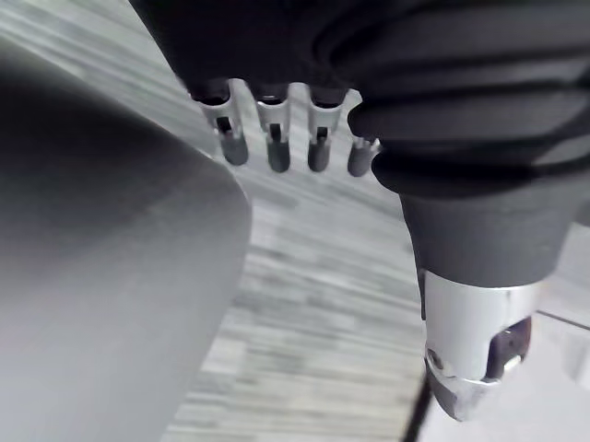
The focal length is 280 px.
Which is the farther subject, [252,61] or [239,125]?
[239,125]

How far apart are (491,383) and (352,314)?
2.165 ft

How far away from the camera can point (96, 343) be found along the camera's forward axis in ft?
0.374

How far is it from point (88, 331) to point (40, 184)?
2.36 inches

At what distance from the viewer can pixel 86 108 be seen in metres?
0.129

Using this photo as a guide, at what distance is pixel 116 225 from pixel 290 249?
1.698ft

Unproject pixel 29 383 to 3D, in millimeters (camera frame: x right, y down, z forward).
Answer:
(-101, 56, 99)

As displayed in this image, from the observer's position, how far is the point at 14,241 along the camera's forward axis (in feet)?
0.315

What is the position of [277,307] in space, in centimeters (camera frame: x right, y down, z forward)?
(-6.2, 18.1, 64.3)

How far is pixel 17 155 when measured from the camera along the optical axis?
100 millimetres

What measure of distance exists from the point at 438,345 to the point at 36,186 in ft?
0.488

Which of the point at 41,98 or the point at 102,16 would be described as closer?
the point at 41,98

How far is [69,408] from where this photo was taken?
4.34 inches

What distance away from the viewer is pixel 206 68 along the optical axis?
0.219 feet

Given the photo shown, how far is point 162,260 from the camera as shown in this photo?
0.133 meters

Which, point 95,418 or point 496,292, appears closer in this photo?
point 496,292

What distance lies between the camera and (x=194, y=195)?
0.490ft

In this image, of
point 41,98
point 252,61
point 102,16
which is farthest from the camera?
point 102,16

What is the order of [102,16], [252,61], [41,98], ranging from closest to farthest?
[252,61]
[41,98]
[102,16]

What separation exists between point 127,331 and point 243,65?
12.1 centimetres

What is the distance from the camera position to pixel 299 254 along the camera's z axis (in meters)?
0.641

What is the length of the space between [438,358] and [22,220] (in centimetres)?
14.6

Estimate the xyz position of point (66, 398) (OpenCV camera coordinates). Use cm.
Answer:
(-9.5, 6.7, 10.9)
